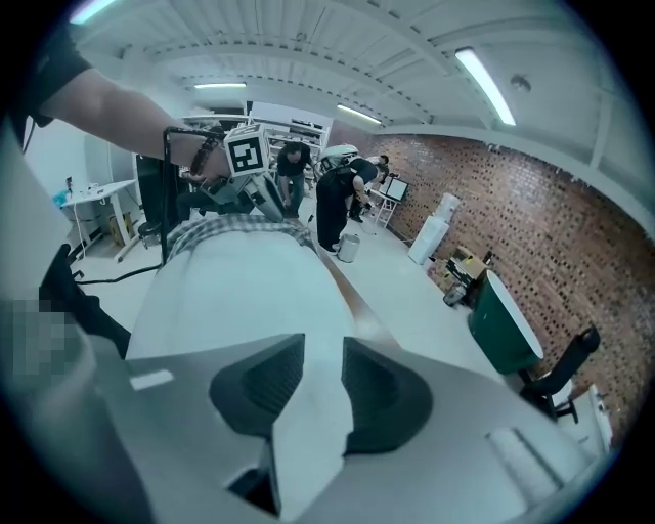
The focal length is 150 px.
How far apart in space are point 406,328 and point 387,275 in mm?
796

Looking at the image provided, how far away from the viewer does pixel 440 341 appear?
50.39 inches

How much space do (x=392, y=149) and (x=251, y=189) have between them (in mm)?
4580

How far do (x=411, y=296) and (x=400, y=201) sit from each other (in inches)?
90.13

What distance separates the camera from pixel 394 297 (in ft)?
5.552

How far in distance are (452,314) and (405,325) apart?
92.2 centimetres

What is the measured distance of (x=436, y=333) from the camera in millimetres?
1367

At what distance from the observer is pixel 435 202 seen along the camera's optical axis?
253.5cm

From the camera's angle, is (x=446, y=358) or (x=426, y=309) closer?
(x=446, y=358)

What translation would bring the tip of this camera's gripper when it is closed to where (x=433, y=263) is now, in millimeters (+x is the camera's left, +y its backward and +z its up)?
(-1732, -2141, -33)

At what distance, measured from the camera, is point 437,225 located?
2.172m

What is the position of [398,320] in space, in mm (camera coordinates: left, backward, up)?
(-711, -1410, -622)

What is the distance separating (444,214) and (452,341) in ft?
6.158

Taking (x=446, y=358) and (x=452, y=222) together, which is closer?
(x=446, y=358)

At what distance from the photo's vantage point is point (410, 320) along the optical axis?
1444 mm

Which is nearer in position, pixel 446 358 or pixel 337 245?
pixel 446 358

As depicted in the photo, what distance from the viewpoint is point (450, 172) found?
2181mm

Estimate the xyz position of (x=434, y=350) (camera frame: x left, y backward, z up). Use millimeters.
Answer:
(-1017, -1179, -875)

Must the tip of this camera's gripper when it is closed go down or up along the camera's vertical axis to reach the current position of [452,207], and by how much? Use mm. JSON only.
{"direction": "up", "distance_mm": 861}

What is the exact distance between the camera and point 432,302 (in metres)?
1.773

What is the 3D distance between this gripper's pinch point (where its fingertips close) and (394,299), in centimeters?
178.1

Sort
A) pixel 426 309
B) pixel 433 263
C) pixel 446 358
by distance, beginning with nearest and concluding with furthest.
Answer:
1. pixel 446 358
2. pixel 426 309
3. pixel 433 263

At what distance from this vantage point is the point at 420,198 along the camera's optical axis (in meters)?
2.846

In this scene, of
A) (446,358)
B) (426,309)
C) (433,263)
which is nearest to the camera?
(446,358)

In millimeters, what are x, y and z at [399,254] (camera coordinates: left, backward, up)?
(-1316, -2677, 71)

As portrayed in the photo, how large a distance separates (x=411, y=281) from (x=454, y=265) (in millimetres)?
720
